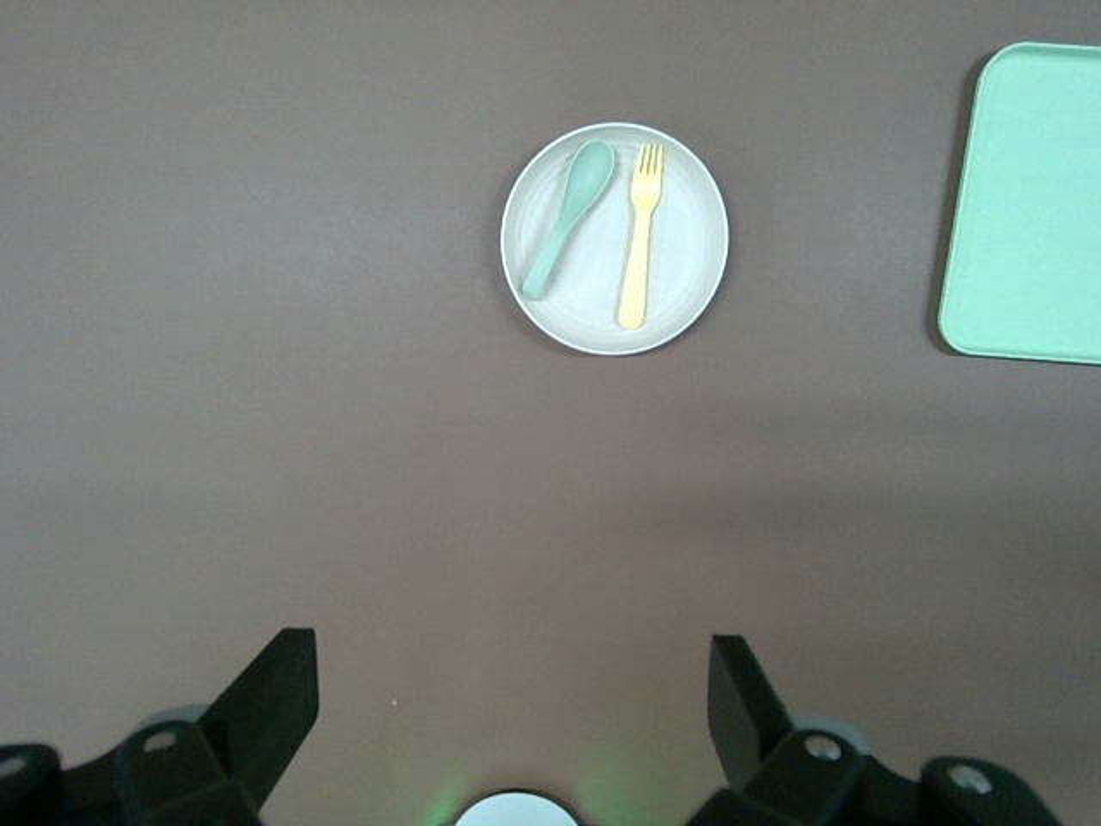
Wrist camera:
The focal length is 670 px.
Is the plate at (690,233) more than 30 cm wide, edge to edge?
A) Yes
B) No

B)

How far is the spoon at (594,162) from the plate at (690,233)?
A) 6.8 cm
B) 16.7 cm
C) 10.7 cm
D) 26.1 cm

C)

